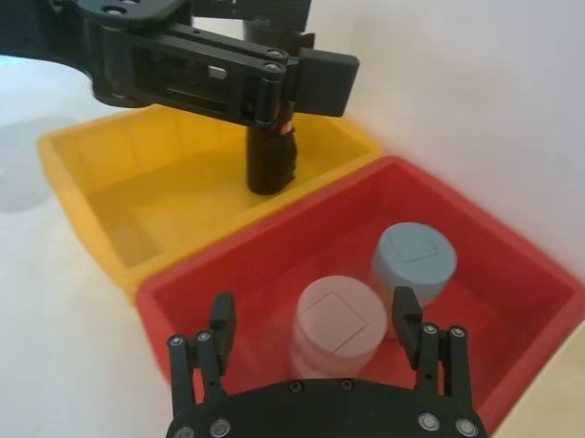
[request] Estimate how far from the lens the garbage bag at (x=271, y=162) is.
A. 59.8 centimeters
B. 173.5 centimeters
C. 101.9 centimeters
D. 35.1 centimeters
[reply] D
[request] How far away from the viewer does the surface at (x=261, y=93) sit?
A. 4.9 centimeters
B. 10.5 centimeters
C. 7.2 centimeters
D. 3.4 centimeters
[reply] B
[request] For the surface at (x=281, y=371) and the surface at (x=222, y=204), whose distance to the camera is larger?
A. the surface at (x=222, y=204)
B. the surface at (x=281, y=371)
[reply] A
